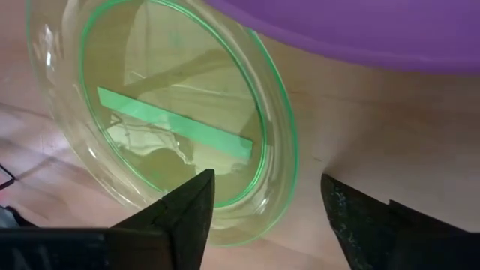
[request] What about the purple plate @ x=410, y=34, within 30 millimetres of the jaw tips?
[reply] nope
